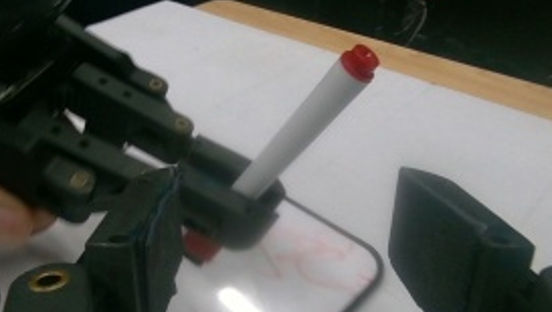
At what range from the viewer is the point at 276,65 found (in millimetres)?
442

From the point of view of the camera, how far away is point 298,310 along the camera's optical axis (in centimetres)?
20.8

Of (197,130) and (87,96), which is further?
(197,130)

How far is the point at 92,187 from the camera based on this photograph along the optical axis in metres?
0.135

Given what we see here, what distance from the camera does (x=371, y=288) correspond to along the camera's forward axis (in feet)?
0.721

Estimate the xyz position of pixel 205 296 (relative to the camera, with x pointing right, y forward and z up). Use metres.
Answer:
(-0.036, 0.214, -0.070)

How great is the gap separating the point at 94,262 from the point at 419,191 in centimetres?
6.5

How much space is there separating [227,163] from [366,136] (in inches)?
7.54

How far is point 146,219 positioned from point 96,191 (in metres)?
0.072

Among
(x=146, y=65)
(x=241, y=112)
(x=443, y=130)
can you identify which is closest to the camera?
(x=443, y=130)

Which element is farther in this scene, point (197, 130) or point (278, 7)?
point (278, 7)

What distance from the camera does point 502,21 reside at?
5.562 ft

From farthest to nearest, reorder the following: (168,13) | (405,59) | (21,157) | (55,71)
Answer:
1. (168,13)
2. (405,59)
3. (55,71)
4. (21,157)

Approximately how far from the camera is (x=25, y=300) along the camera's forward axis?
6.0cm

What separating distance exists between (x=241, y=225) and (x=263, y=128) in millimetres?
201

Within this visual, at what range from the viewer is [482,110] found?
0.364 m

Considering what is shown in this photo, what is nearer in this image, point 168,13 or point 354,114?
point 354,114

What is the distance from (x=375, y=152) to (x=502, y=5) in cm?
165.0

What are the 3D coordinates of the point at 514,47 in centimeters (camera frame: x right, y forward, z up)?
(87.1, 168.3, 39.3)

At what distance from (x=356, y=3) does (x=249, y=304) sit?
160.3 centimetres

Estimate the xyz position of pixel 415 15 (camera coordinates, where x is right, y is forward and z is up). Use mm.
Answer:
(575, 1897, 579)

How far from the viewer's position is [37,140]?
0.134 m

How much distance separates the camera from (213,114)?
1.204 ft
